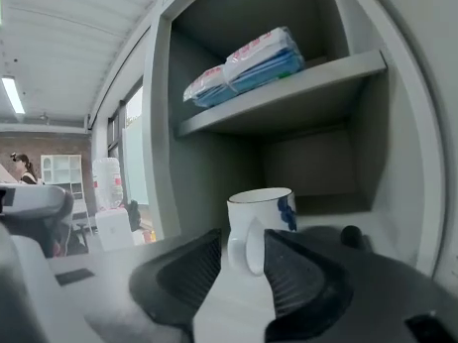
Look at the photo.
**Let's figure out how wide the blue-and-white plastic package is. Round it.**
4 cm.

